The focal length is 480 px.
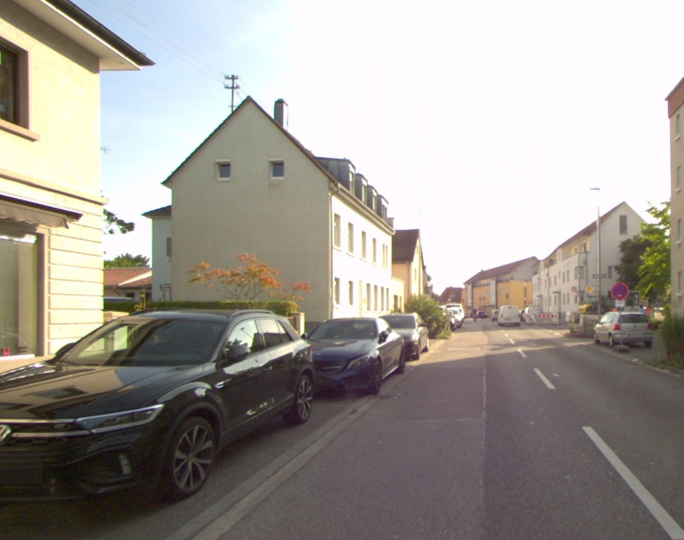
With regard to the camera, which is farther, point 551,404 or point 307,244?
point 307,244

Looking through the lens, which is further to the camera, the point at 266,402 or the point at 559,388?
the point at 559,388

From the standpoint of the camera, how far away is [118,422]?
406 centimetres

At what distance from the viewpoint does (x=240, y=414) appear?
5.25 meters

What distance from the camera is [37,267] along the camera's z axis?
1052cm

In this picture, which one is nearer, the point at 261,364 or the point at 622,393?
the point at 261,364

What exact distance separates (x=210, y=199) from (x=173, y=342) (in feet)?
74.1

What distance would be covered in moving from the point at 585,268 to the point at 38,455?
53.2 metres

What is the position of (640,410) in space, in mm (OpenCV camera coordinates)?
(4934, 2332, 6964)

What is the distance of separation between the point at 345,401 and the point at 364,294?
22.2m

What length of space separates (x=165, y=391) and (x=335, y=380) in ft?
13.4

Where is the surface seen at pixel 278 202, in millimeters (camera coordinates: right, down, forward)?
(-2680, -3269, 26206)

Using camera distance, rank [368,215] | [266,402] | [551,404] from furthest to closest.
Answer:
[368,215], [551,404], [266,402]

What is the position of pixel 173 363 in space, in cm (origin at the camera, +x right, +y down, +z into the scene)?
(-183, 112, 634)

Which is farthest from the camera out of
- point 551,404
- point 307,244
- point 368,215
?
point 368,215

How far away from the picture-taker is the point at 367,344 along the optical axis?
9784mm

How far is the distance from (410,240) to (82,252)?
42063 millimetres

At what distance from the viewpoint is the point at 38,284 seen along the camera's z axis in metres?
10.5

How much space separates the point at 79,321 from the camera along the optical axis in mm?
11214

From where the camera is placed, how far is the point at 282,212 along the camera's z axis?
26.1m

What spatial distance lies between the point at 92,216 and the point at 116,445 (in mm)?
8685

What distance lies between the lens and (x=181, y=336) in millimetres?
5452

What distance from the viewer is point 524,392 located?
29.7 ft
